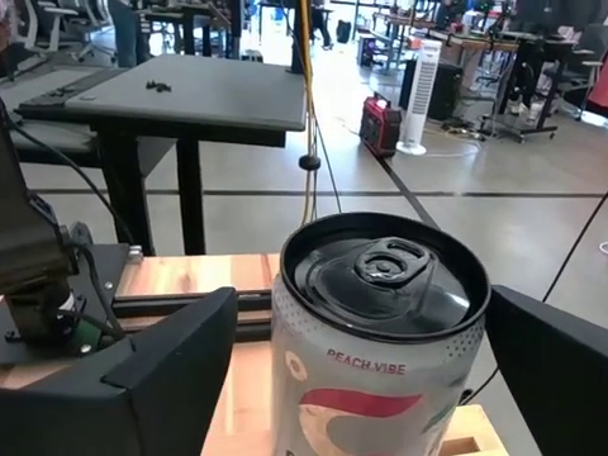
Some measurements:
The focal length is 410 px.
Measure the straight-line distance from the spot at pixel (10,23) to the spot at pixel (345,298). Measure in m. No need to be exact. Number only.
4.99
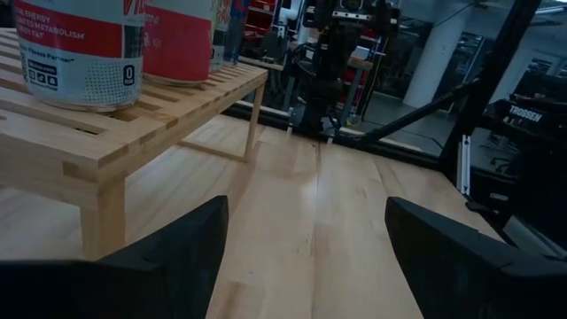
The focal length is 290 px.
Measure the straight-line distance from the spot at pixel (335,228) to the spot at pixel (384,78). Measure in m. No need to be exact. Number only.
4.62
